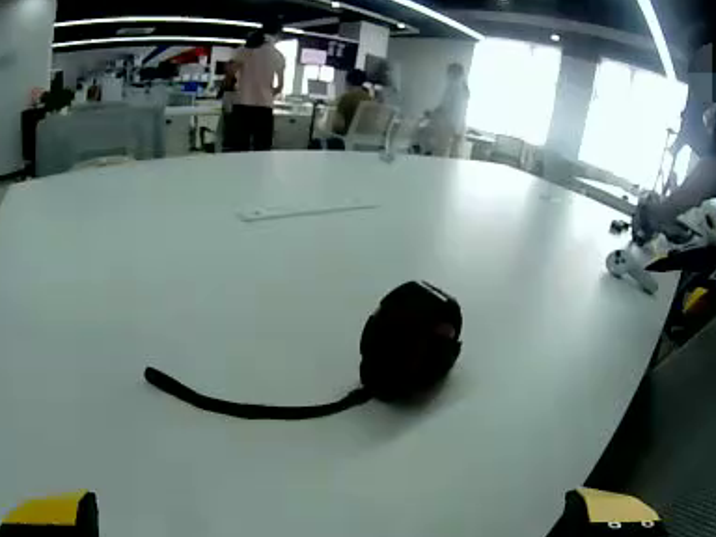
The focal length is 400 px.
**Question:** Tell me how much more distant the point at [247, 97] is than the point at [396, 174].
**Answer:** approx. 5.7 ft

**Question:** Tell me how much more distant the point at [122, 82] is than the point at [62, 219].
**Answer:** approx. 12.8 ft

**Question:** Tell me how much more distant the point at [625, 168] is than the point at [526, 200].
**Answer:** approx. 9.7 ft

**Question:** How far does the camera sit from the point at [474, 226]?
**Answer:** approx. 2.6 ft

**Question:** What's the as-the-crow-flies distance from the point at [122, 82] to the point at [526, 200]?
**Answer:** approx. 18.3 ft

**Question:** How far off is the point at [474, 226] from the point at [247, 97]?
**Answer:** approx. 9.0 ft

